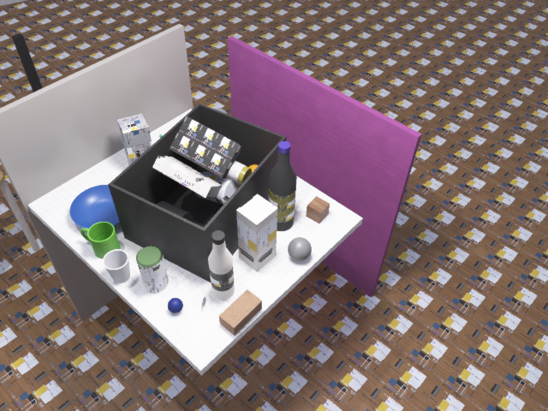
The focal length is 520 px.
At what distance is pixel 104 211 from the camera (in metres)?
1.55

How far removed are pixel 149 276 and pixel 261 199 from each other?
0.34m

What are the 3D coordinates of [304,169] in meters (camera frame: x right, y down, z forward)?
(0.117, -0.137, 2.001)

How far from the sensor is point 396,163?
1.65m

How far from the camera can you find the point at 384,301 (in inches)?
85.03

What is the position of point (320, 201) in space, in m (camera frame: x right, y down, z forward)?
(0.138, -0.011, 1.531)

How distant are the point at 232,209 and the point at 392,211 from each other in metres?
0.69

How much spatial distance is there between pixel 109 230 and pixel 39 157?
31.2 centimetres

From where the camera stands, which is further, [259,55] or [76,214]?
[259,55]

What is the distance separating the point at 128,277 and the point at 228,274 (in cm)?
29.7

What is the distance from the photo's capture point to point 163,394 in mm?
1880

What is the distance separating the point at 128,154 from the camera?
1559 millimetres

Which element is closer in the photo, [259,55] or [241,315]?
[241,315]

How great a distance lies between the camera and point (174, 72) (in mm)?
1739

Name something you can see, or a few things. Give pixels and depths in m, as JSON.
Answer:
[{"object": "box", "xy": [134, 136], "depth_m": 1.524}, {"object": "block", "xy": [318, 210], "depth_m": 1.508}, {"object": "bowl", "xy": [93, 207], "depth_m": 1.557}]

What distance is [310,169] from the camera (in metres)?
1.97

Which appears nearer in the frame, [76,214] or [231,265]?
[231,265]

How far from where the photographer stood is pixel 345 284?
221.3cm
